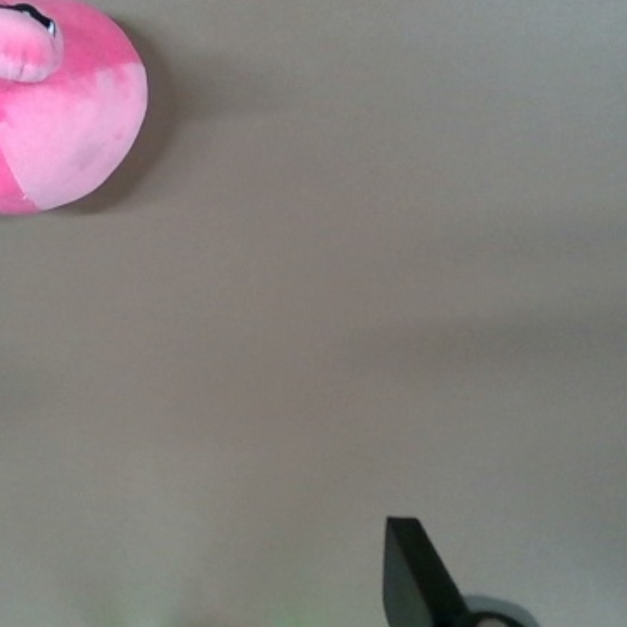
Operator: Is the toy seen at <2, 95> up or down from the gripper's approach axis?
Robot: up
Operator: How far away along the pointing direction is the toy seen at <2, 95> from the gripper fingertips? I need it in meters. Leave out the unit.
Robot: 0.244
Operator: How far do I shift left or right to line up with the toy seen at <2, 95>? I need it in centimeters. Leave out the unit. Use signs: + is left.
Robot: 12.5
